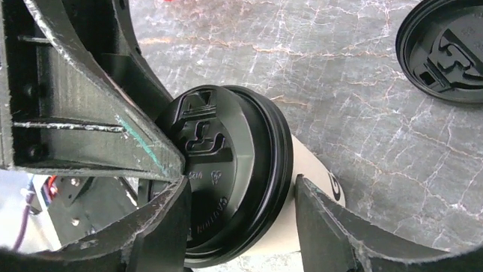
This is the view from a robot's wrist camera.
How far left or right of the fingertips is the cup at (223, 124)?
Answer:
left 0.9 cm
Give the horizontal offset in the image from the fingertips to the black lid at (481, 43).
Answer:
right 15.3 cm
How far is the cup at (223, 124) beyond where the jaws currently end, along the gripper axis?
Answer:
around 2.1 cm
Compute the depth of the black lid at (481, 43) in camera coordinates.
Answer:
around 20.7 cm
